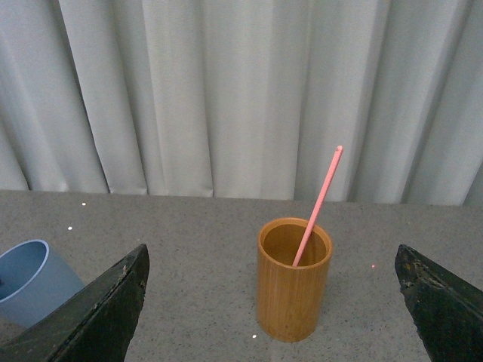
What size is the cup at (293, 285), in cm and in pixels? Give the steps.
Physical span ≈ 14.8 cm
Edges: (291, 342), (296, 218)
Apparent span = √((296 − 291)² + (342 − 218)²) = 124 px
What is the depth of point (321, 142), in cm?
59.4
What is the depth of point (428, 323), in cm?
8.4
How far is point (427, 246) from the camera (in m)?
0.504
